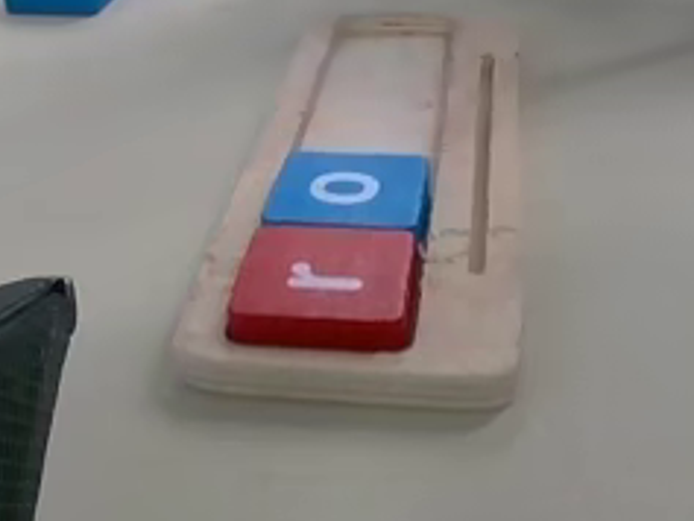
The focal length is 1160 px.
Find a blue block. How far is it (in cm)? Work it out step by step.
Position in the image: (326, 188)
Opposite edges: (275, 184), (427, 196)
Size in the image = √((427 - 275)² + (196 - 184)²) = 152 px
True size ≈ 3.1 cm
Distance = focal length × true size / size in the image = 1160 × 3.1 / 152 = 23.7 cm
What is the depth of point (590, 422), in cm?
19.4
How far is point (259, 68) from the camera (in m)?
0.317
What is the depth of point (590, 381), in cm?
20.3
